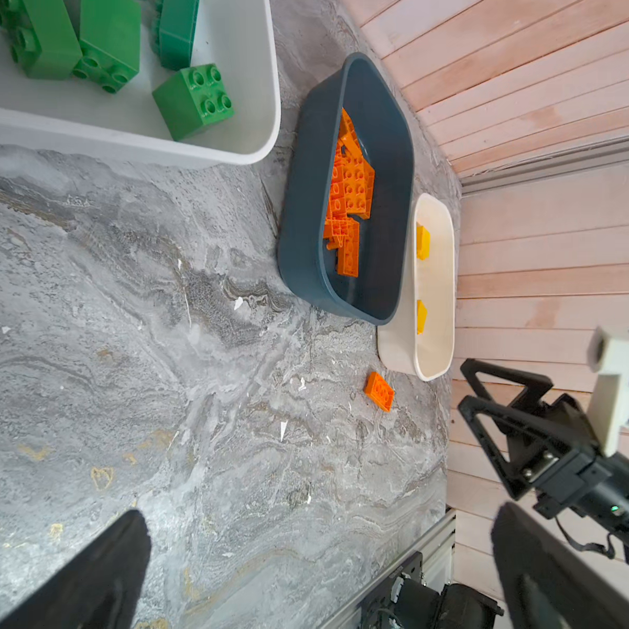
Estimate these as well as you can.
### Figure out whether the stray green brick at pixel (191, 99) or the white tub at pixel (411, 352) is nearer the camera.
stray green brick

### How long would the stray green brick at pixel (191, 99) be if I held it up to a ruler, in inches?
1.9

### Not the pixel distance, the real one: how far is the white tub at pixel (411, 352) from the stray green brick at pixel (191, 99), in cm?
36.1

